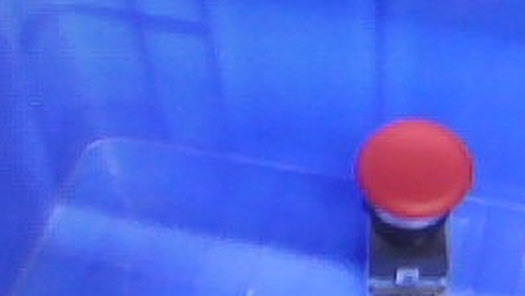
**Question:** Toward which side of the frame must the red button be moved to get to the large blue ribbed plastic crate at pixel <24, 218>? Say left or right.
**Answer:** Left

**Question:** in the photo, does the large blue ribbed plastic crate at pixel <24, 218> have to go down or up to get to the red button?
**Answer:** Up

**Question:** Would the red button be narrow enough to fit between fingers spread 0.62 inches apart? Write 1 for yes and 0 for no.
**Answer:** 0

